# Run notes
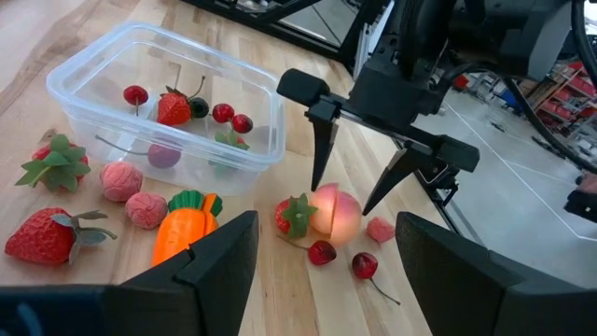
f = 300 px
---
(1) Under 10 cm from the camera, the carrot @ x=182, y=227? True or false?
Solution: false
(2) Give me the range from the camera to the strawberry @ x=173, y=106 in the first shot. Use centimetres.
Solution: roughly 31.0 cm
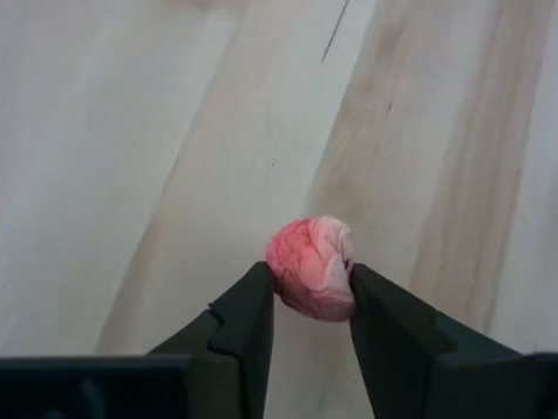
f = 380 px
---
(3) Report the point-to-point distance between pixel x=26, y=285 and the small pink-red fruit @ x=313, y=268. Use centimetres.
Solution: roughly 9.1 cm
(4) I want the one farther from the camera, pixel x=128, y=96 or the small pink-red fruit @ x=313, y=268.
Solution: pixel x=128, y=96
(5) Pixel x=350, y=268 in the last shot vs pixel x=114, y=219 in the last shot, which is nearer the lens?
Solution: pixel x=350, y=268 in the last shot
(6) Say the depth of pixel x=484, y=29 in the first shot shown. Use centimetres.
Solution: roughly 20.2 cm
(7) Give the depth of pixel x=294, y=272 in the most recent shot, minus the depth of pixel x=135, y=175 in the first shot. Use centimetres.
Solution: -13.2 cm
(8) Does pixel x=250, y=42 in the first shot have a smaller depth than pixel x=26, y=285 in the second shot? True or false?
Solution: false
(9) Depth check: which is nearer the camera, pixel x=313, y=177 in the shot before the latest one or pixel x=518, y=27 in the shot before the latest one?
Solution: pixel x=518, y=27 in the shot before the latest one
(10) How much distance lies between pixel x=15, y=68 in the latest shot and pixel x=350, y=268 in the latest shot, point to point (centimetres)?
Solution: roughly 13.0 cm
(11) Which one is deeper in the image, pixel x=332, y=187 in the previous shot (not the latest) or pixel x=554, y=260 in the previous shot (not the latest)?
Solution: pixel x=554, y=260 in the previous shot (not the latest)
